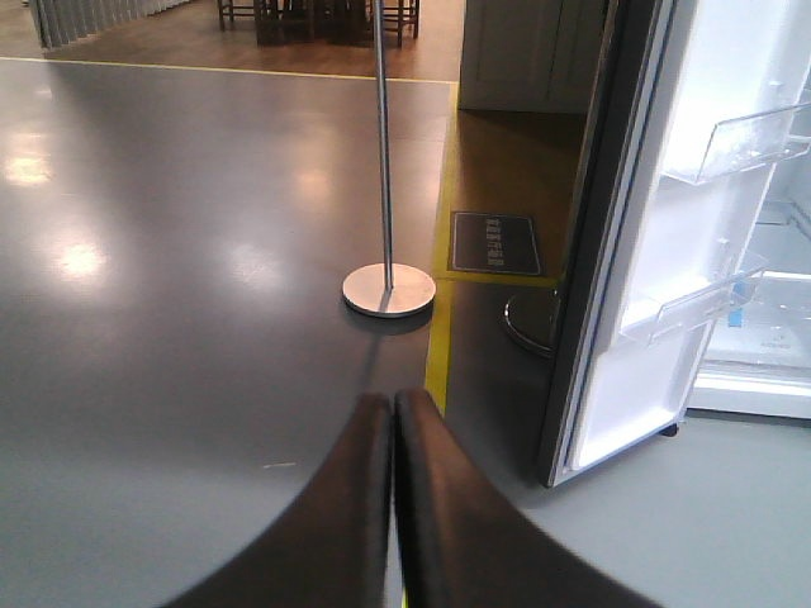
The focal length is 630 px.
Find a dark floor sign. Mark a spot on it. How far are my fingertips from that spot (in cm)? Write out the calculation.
Where the fingertips would meet: at (391, 432), depth ≈ 12.0 cm
Dark floor sign: at (491, 241), depth ≈ 213.1 cm
Ahead = object depth − fingertip depth = 213.1 − 12.0 = 201.1 cm
Right of the fingertips ≈ 34.2 cm
Down from the fingertips ≈ -14.8 cm
Total distance = √(ahead² + right² + down²) = √(201.1² + 34.2² + (-14.8)²) = 204.5 cm
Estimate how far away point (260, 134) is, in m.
3.047
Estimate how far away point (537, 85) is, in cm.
342.8
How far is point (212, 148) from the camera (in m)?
2.880
